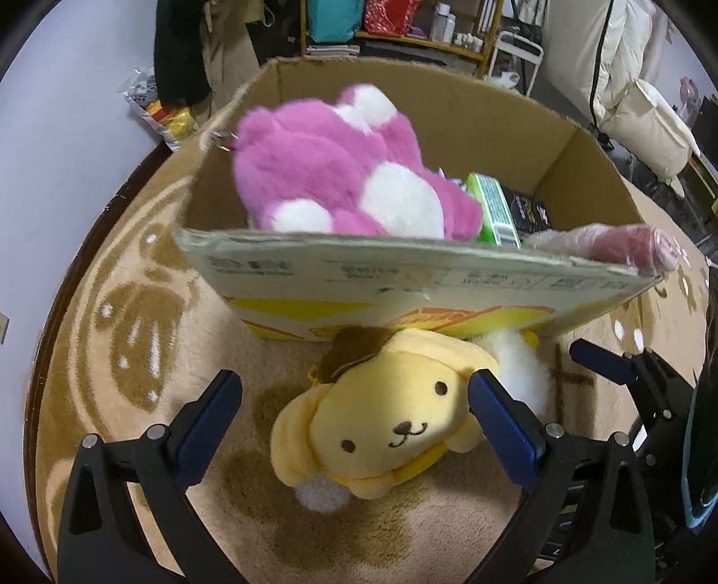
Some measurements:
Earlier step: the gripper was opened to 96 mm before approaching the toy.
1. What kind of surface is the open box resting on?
A brown and tan patterned fabric
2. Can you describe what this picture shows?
A black gripper with blue pads is positioned around a yellow dog-like plush toy, in front of an open cardboard box holding a pink and white plush and some packages.
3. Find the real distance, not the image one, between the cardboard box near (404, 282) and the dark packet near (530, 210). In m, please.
0.186 m
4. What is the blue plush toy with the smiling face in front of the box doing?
The plush toy with the smiling face isn't blue but yellow, and it is simply lying in front of the box.
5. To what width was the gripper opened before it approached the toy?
The gripper was opened to 96 mm.
